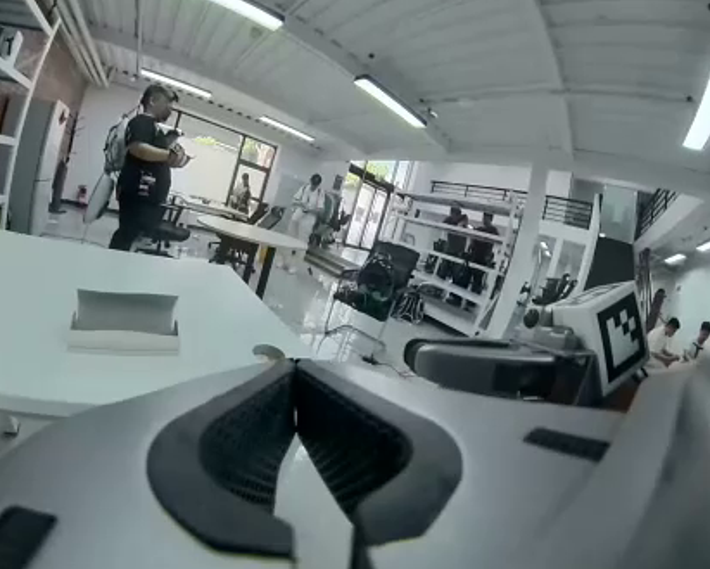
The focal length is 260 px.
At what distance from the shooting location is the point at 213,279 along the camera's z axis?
68.2 cm

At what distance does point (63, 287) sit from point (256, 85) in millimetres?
4492

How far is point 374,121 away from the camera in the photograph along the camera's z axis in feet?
12.932

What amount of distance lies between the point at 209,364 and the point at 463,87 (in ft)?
11.541

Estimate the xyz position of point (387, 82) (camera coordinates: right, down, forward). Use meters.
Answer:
(0.542, -2.496, 2.726)

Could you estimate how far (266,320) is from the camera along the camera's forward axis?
22.68 inches

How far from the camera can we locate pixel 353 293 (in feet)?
7.297

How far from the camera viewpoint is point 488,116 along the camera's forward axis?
2.957 m

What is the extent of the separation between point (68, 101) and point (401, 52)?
204.52 inches

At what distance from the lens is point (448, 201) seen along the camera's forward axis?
3.893 metres

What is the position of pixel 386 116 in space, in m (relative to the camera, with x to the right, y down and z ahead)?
(0.609, -2.628, 3.676)

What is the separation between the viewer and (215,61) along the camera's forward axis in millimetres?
2560

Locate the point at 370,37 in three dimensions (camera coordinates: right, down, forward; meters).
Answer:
(0.301, -2.413, 1.927)

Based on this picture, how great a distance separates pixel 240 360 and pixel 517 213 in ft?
13.441

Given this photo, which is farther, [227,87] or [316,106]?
[316,106]

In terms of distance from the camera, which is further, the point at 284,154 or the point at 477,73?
the point at 284,154

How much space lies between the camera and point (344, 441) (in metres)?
0.089

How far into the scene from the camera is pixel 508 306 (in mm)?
3679

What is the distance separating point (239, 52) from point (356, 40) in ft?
5.632

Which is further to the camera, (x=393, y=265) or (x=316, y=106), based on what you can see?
(x=316, y=106)

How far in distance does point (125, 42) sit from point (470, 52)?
4492 mm
